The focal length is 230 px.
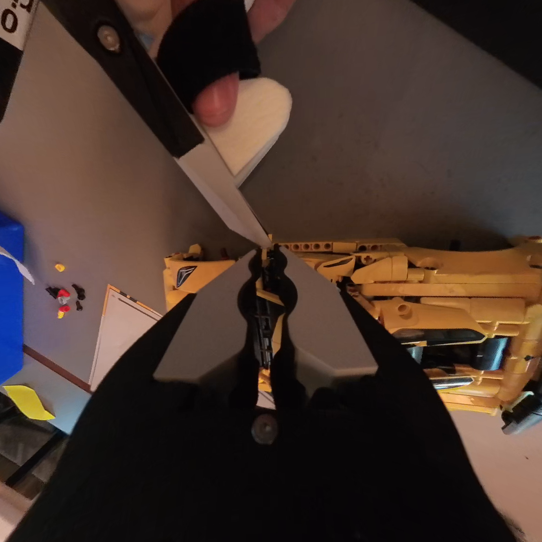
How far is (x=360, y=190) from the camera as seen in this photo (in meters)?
0.16

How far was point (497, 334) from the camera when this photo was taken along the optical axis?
12.7cm

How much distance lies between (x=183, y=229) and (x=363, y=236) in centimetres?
15.2

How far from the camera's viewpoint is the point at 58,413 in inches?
15.24

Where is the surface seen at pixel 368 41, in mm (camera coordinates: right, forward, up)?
(56, 132, 133)

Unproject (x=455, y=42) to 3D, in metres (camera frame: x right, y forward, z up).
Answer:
(0.101, 0.124, 0.125)

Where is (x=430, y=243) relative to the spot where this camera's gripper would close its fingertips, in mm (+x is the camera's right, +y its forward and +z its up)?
(114, 11, 5)

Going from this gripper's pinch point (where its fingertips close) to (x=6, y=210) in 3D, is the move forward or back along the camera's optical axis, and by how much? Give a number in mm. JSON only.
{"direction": "forward", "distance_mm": 90}

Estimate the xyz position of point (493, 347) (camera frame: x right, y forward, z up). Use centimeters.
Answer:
(12.7, 13.0, -4.4)

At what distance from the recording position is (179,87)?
0.09 m

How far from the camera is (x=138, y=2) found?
0.08m

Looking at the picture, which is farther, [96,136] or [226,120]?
[96,136]

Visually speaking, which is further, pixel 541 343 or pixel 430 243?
pixel 430 243

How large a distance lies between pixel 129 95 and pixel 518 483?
1.391 feet

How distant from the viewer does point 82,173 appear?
0.676 feet

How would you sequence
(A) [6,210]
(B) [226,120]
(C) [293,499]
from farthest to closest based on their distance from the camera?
(A) [6,210] → (B) [226,120] → (C) [293,499]

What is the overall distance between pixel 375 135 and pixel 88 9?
146mm

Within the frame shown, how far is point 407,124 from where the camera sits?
142 millimetres

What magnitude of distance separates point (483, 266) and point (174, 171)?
218 mm

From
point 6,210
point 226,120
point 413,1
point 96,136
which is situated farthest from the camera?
point 6,210

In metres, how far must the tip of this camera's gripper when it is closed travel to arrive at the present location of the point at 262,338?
0.07

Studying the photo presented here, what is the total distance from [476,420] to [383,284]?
0.631ft

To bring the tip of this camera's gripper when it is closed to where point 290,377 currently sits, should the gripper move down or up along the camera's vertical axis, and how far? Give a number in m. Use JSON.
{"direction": "down", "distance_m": 0.083}

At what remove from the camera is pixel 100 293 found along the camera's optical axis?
0.26 metres

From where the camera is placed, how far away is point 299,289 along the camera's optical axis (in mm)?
98

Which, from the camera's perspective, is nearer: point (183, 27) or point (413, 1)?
point (183, 27)

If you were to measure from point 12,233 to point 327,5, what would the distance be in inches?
13.32
